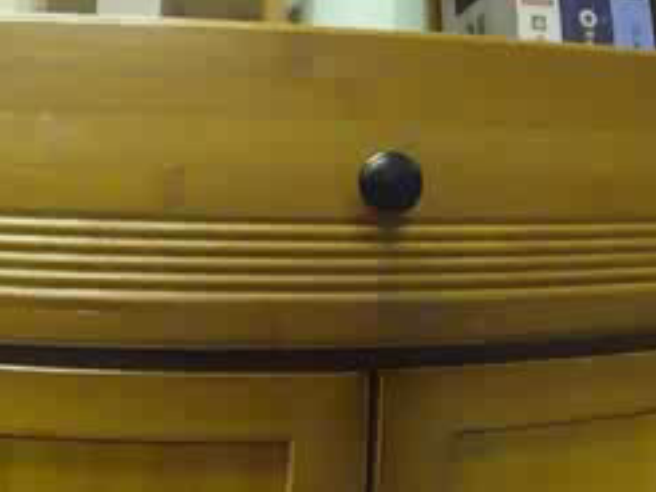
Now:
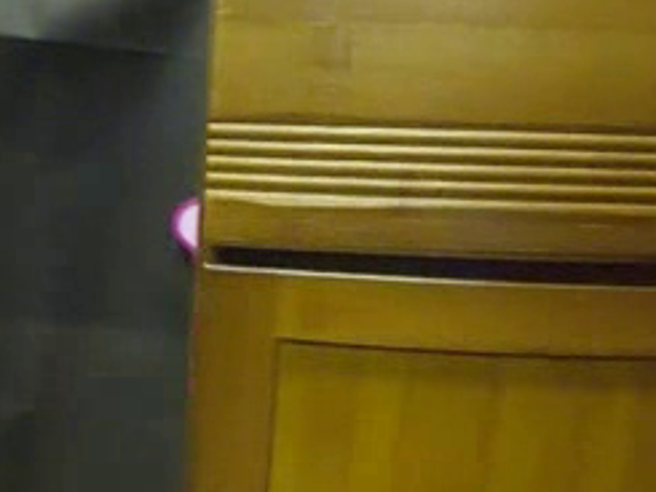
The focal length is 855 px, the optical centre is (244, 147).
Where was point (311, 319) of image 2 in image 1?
out of view
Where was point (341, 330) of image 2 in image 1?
out of view
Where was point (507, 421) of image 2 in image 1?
out of view
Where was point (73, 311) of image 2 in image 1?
out of view
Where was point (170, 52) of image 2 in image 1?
out of view
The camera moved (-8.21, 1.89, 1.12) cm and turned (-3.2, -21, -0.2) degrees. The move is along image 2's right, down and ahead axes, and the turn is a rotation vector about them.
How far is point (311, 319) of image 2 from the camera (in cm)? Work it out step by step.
Same point in image 1: out of view, so can't triangulate
Depth by eye: about 35.5 cm
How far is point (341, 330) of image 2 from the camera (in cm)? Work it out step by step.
Same point in image 1: out of view, so can't triangulate
Depth by eye: about 35.3 cm
